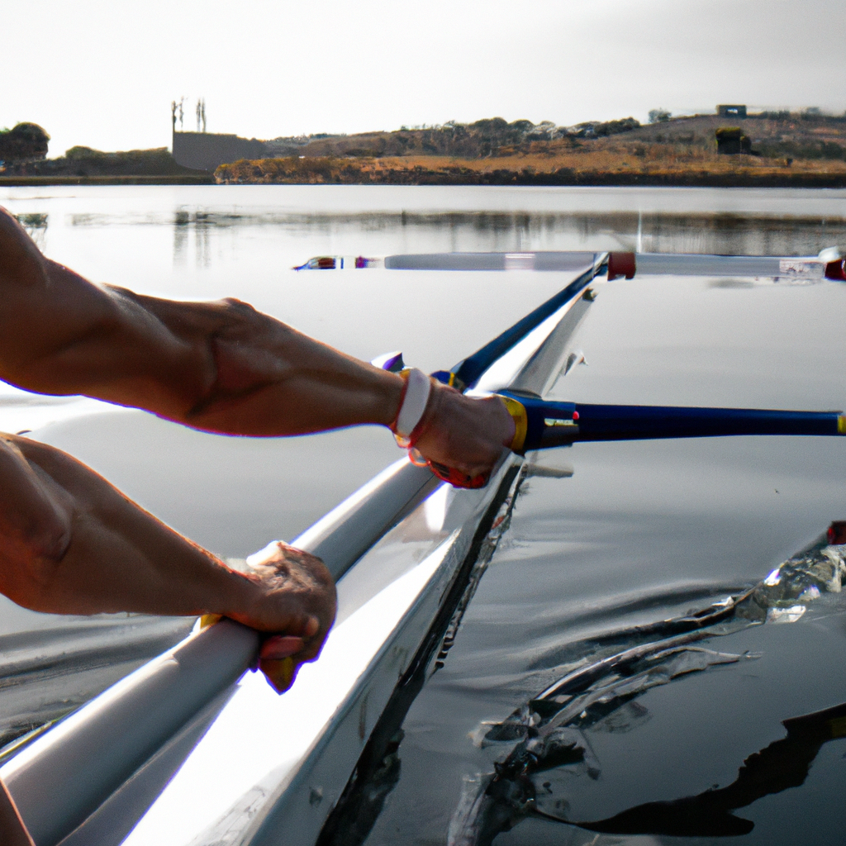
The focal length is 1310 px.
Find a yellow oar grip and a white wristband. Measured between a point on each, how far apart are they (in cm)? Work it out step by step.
Yellow oar grip: at (519, 422), depth ≈ 121.8 cm
White wristband: at (412, 404), depth ≈ 113.3 cm
Offset across the image ≈ 10.0 cm
Depth offset = 121.8 - 113.3 = 8.5 cm
Total distance = sqrt(offset across the image^2 + depth offset^2) = sqrt(10.0^2 + 8.5^2) = 13.1 cm
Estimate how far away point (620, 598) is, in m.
1.209
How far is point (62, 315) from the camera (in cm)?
92.0
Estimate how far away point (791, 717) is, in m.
1.029
